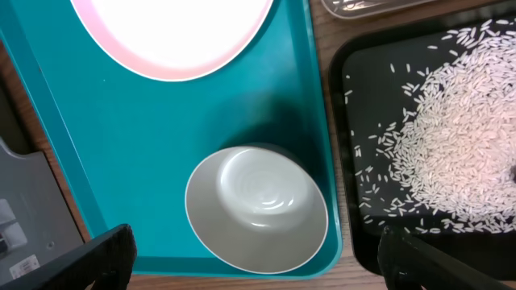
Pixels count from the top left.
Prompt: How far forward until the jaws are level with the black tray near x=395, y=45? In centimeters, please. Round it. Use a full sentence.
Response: The black tray lies ahead of the gripper tips, along the gripper axis, by 13 cm.

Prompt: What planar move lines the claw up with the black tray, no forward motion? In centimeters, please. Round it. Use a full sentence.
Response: The alignment correction needed for the black tray in the gripper's frame is 10 cm right and 6 cm up.

